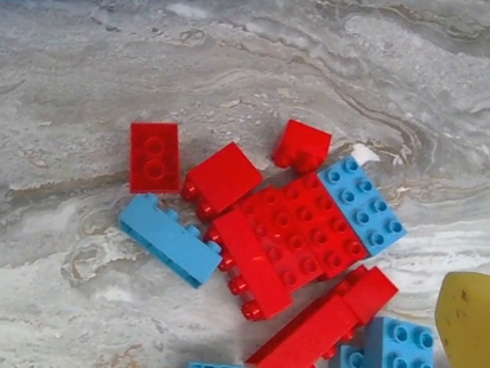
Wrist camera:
Relative to the blue brick at pixel (154, 226), is steering to the left a move toward or away from it?
Answer:
toward
If the photo were rotated 90 degrees clockwise, which would be further left: the blue brick at pixel (154, 226) or the red lego at pixel (154, 152)?
Answer:
the blue brick
